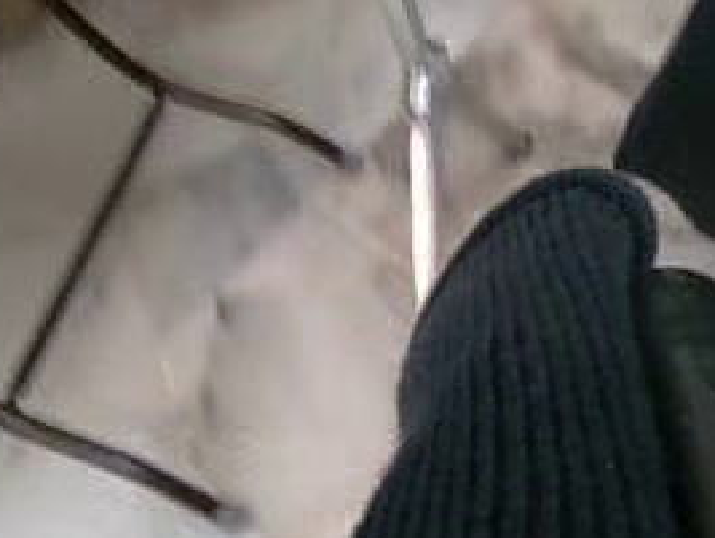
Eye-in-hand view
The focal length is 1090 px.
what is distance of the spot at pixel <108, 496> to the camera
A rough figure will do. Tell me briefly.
The spot at pixel <108, 496> lies at roughly 101 cm from the camera.
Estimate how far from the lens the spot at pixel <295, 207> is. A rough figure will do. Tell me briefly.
From where the picture was taken, the spot at pixel <295, 207> is about 117 cm away.
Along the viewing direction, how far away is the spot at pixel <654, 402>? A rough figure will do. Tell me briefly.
From where the picture was taken, the spot at pixel <654, 402> is about 6 cm away.
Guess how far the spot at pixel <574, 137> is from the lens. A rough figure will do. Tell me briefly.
The distance between the lens and the spot at pixel <574, 137> is 113 cm.
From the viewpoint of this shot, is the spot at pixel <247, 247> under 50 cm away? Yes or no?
no
